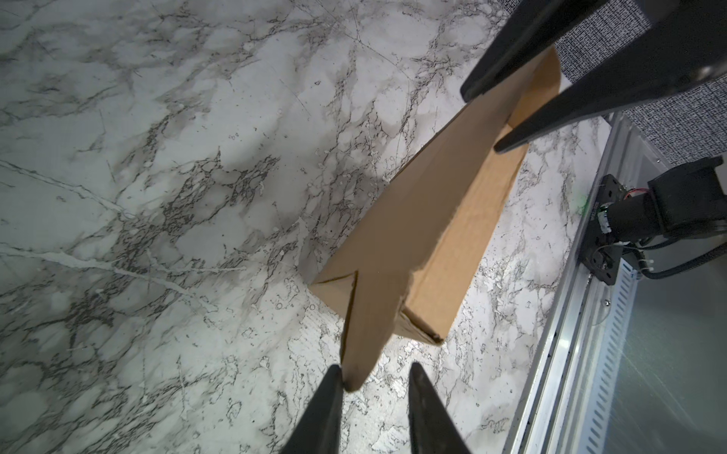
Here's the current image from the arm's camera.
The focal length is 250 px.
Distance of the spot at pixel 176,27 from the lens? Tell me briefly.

Close to 26.5 cm.

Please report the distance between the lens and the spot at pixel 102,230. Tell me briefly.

About 20.3 cm.

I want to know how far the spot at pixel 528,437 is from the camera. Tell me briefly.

Depth: 28.7 cm.

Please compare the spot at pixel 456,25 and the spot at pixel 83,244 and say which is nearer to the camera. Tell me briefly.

Closer: the spot at pixel 83,244

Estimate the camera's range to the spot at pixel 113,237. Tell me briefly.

The spot at pixel 113,237 sits about 20.4 cm away.

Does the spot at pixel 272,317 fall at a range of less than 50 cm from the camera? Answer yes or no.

yes

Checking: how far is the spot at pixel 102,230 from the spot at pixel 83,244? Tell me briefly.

That's roughly 1.5 cm.

